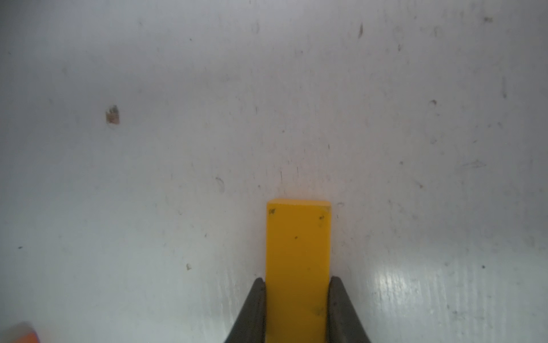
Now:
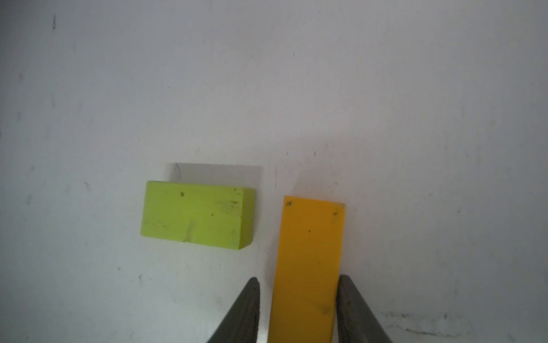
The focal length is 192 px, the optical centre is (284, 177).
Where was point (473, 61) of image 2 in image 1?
out of view
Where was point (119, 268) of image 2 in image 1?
out of view
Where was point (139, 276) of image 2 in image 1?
out of view
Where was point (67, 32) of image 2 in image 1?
out of view
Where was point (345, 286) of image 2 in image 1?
on the gripper
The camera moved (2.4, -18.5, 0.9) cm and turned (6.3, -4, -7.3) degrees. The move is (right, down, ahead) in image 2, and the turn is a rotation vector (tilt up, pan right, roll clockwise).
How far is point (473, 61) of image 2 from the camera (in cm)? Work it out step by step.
Match in image 1: out of view, so can't triangulate
Depth ≈ 9.1 cm
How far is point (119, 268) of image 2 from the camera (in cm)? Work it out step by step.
Match in image 1: out of view, so can't triangulate
Depth ≈ 12.0 cm
